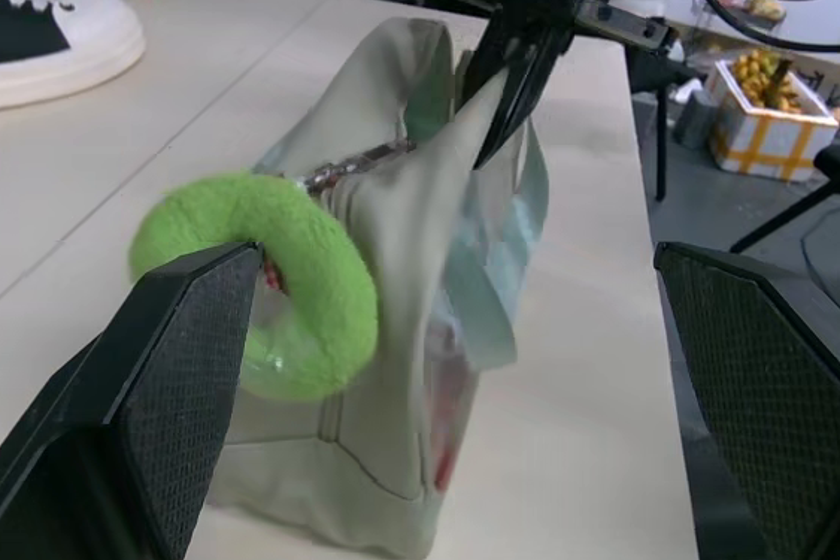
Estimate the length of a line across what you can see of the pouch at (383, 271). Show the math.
Actual size ≈ 21.9 cm
Opposite edges: (326, 541), (437, 21)
Size in pixels = √((437 − 326)² + (541 − 21)²) = 532 px
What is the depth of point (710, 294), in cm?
8.5
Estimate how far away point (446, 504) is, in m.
0.258
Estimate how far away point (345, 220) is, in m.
0.171
